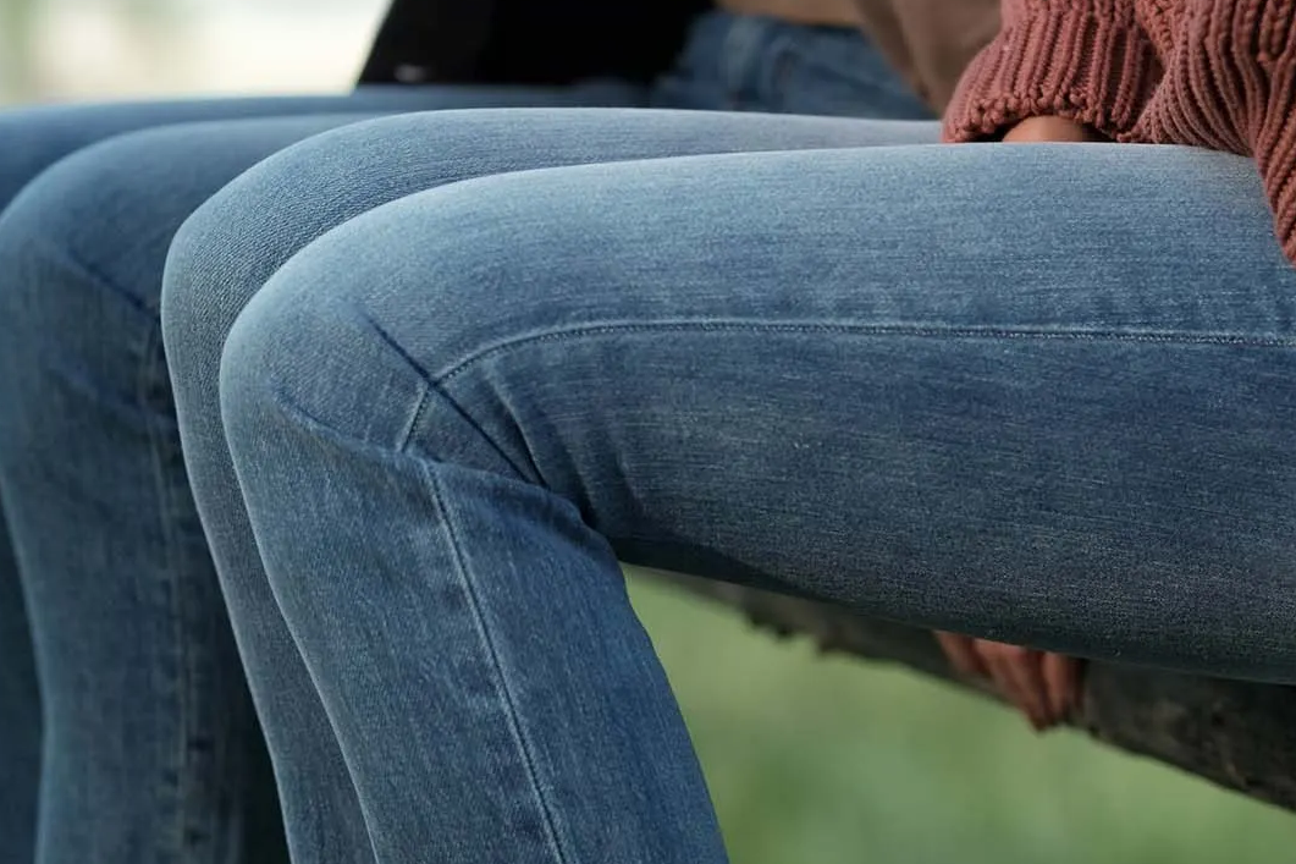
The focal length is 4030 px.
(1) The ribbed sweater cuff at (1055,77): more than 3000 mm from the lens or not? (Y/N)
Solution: N
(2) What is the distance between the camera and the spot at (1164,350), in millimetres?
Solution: The depth of the spot at (1164,350) is 1259 mm.
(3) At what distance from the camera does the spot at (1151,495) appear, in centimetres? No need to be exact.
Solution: The spot at (1151,495) has a depth from the camera of 127 cm.
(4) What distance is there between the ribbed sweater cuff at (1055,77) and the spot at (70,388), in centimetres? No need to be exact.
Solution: Going straight from the ribbed sweater cuff at (1055,77) to the spot at (70,388) covers 38 cm.
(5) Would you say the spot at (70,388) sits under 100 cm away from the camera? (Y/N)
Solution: N
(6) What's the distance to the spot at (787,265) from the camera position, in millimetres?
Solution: The depth of the spot at (787,265) is 1254 mm.
